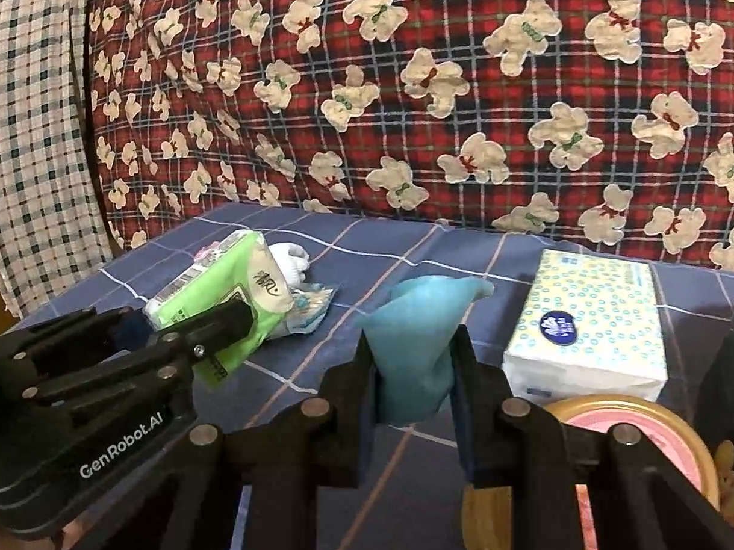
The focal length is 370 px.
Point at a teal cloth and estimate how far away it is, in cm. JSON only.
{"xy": [419, 337], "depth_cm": 9.4}
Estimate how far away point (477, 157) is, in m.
0.379
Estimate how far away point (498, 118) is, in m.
0.354
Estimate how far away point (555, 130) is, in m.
0.338
